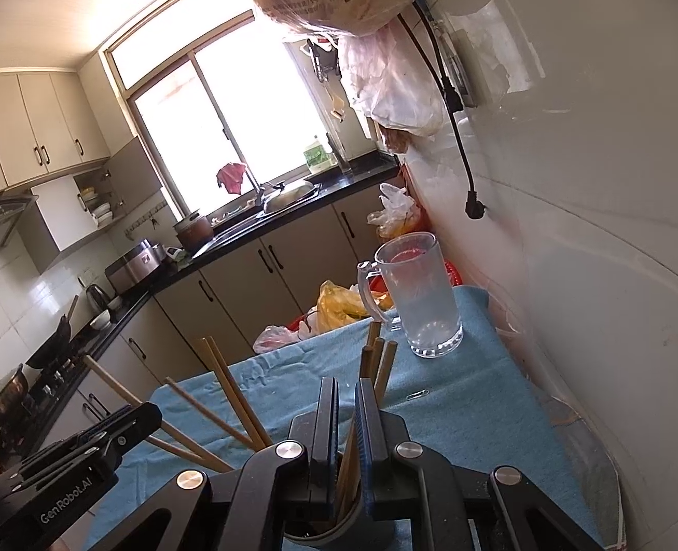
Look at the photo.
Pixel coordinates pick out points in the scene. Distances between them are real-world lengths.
Prompt: How far from the spot at pixel <548, 410> is the spot at pixel <299, 228>? Round it. Don't use digits.
Response: one hundred twenty-three centimetres

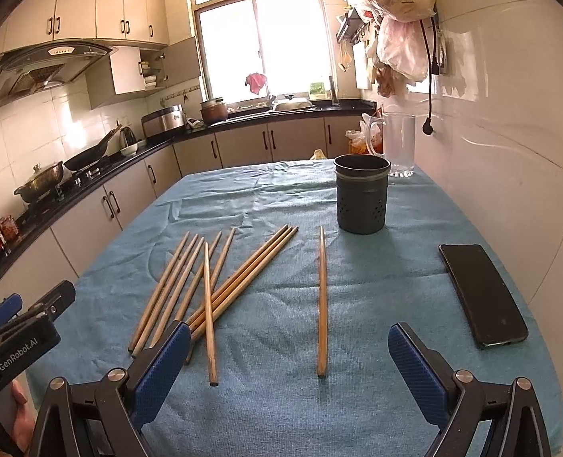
Prompt: How far from the spot at pixel <129, 376> is the spot at pixel <461, 89>? Round it. Don't use digits.
Response: seventy-five centimetres

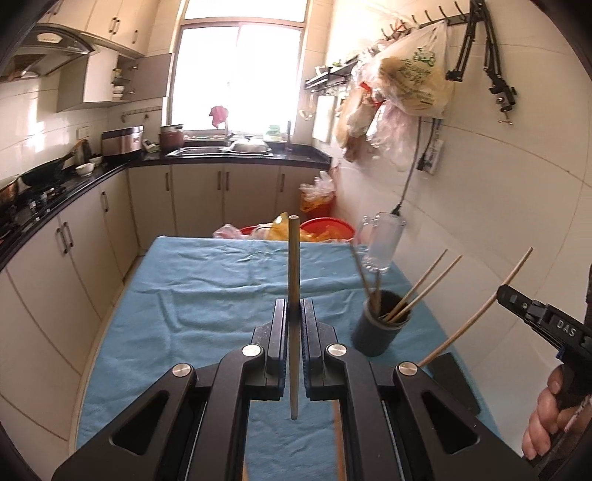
Prompt: How far from the spot at pixel <304, 112> is the spot at pixel <149, 228>? Round it. Don't use digits.
Response: one hundred fifty-five centimetres

